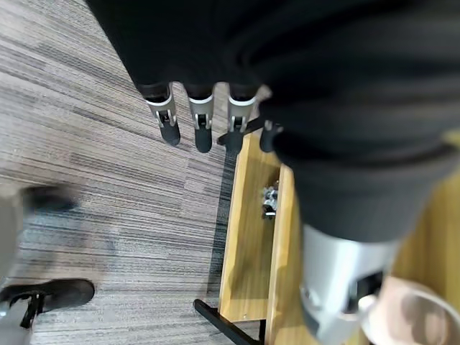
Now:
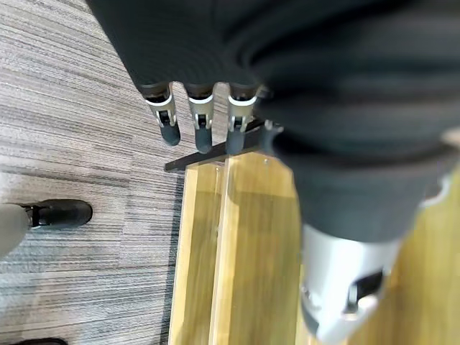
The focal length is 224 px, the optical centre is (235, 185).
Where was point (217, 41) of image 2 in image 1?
on the gripper
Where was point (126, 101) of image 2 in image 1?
hidden
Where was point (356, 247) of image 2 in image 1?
on the gripper
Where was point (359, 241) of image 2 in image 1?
on the gripper
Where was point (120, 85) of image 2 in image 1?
hidden
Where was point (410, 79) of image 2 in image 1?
on the gripper
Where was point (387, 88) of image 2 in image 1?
on the gripper
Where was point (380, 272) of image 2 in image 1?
on the gripper
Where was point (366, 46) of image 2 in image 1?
on the gripper
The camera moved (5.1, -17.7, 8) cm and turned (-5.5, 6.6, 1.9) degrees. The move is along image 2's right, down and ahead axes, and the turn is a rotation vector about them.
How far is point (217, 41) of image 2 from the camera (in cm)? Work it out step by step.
Same point in image 1: it moves with the camera, so can't triangulate
Depth ≈ 4.6 cm
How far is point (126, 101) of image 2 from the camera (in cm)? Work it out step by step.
Same point in image 1: hidden, so can't triangulate
Depth ≈ 59.8 cm
